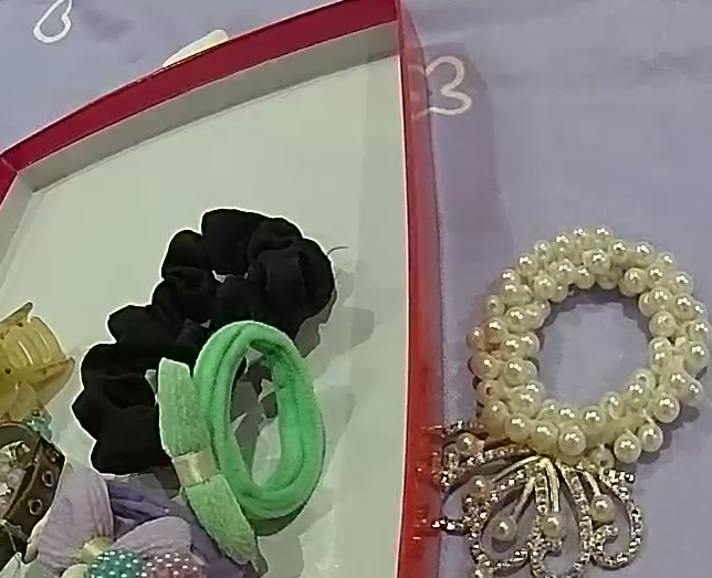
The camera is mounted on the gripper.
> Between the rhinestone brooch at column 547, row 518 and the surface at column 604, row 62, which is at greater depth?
the surface at column 604, row 62
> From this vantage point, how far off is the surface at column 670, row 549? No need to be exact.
118 mm
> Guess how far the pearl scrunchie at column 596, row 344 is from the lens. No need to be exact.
153 mm
